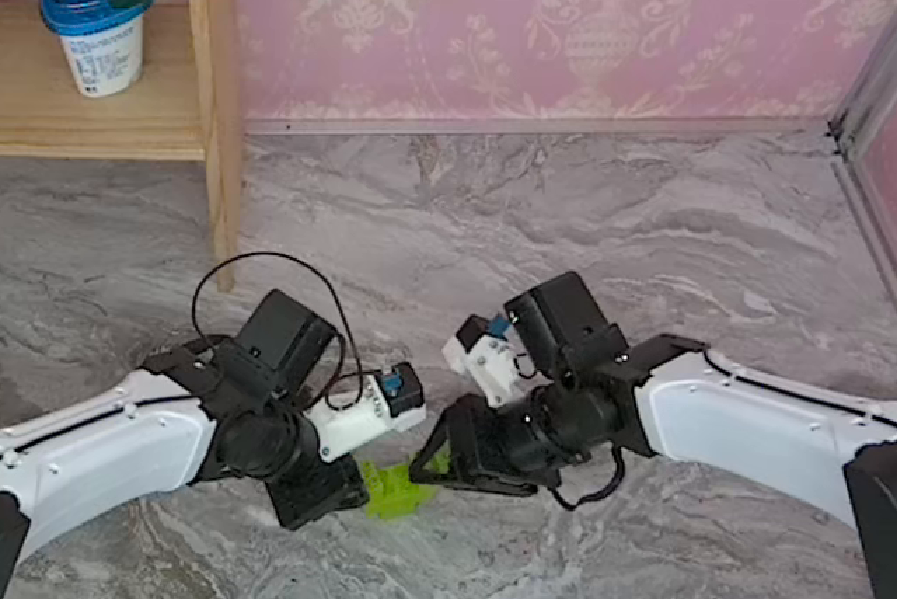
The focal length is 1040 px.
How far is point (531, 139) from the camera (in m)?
1.222
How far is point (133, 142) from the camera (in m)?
0.927
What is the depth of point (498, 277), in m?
1.093
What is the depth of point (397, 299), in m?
1.080
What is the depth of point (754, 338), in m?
1.046
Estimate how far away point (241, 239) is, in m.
1.126
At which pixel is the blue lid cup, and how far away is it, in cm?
(100, 24), 88.1 cm
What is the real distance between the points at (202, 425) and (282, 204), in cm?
55.2
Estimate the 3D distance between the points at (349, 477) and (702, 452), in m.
0.262
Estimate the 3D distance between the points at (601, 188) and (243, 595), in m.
0.604
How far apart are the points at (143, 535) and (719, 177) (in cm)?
74.6
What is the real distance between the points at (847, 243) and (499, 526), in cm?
52.6
